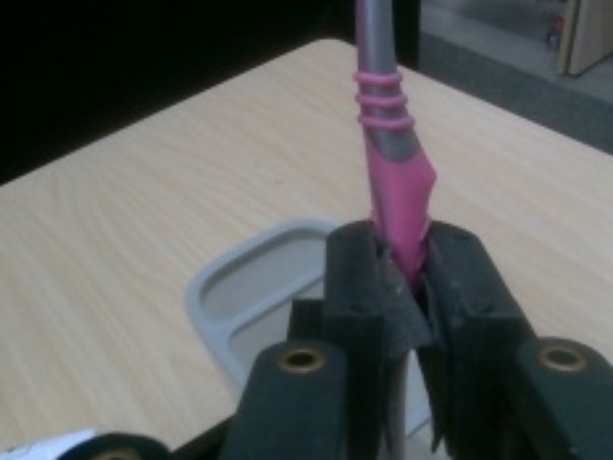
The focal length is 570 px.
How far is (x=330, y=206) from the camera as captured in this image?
17.56 inches

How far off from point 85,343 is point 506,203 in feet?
1.023

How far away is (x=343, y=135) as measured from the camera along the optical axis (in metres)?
0.515

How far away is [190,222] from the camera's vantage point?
45.5 cm

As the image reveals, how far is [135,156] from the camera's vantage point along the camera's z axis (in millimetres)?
529

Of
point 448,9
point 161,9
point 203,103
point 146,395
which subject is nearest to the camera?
point 146,395

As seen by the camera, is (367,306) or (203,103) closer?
(367,306)

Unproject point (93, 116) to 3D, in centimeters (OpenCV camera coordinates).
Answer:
(-25.9, -13.9, 71.7)

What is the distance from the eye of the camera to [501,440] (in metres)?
0.076

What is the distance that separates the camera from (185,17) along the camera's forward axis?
2.390ft

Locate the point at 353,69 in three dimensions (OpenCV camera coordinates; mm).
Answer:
(51, -169, 600)

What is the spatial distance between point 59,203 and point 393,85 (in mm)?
458

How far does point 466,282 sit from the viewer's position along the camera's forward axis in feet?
0.269

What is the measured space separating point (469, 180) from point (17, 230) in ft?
1.201

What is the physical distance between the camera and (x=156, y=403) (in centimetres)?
34.1

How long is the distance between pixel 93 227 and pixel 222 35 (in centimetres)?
40.4

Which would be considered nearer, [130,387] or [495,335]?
[495,335]

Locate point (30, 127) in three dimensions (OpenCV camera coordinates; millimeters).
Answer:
(-318, -119, 682)

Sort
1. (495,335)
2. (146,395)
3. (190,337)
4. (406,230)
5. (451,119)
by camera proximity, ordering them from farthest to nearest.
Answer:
(451,119) > (190,337) > (146,395) > (406,230) > (495,335)

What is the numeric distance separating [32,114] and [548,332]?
1.980 feet

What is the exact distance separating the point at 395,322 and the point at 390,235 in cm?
1.6

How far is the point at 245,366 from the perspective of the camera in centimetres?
21.9

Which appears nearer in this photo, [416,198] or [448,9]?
[416,198]
